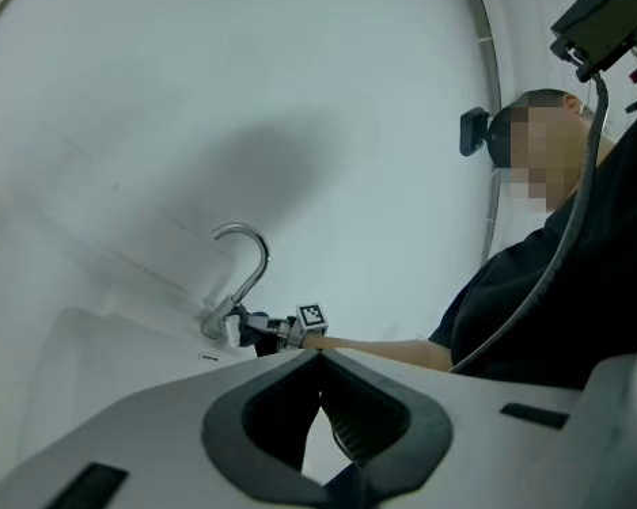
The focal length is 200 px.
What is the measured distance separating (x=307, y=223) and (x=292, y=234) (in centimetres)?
5.1

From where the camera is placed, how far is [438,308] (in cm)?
167.3

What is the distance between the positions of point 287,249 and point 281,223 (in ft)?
0.25

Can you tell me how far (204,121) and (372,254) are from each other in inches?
26.47

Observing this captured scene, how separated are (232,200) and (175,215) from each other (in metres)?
0.12

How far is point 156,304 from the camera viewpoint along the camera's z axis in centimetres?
37.8

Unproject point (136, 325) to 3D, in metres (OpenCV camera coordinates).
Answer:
(-0.376, 0.149, 0.329)

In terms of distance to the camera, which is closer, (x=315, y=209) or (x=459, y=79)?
(x=315, y=209)

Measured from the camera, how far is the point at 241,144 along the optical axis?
0.37m

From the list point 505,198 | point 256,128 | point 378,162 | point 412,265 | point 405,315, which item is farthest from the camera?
point 505,198

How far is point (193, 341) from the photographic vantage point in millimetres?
420

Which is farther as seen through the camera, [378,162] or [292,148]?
[378,162]

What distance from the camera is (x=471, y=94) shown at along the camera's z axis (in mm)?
790

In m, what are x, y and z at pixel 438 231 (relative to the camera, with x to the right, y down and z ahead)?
(0.673, -0.128, 1.055)

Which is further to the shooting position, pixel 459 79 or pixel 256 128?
pixel 459 79

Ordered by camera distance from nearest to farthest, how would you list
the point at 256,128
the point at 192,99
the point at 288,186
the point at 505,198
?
the point at 192,99
the point at 256,128
the point at 288,186
the point at 505,198

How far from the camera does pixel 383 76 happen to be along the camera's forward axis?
0.47m

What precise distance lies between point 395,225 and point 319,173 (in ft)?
1.41

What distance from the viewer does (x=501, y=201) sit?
5.270 feet

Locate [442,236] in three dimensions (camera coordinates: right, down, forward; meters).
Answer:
(0.735, -0.103, 1.109)

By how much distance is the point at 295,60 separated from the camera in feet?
1.13

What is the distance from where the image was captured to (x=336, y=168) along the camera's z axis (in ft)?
1.73

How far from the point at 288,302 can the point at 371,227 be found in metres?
0.38
